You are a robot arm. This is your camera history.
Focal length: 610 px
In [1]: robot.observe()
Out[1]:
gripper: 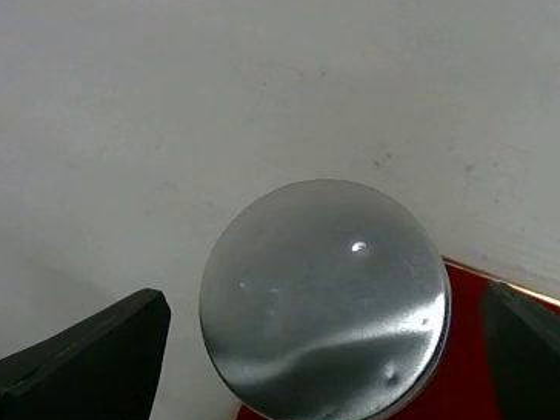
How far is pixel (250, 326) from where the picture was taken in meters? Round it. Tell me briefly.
0.14 metres, roughly.

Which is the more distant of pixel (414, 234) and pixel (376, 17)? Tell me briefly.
That's pixel (376, 17).

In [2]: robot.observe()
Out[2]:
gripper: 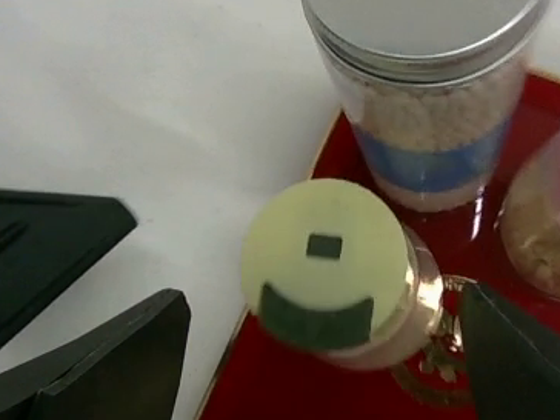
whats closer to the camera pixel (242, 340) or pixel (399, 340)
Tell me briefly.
Looks like pixel (399, 340).

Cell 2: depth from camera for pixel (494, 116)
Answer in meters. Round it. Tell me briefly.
About 0.17 metres from the camera.

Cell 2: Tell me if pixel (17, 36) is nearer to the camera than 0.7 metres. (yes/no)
yes

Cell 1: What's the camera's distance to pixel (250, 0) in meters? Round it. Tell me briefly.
0.35 metres.

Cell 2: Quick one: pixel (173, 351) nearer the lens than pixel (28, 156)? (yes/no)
yes

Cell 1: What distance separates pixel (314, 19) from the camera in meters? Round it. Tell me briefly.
It's roughly 0.33 metres from the lens.

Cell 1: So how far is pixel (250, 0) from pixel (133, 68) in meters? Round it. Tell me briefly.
Close to 0.08 metres.

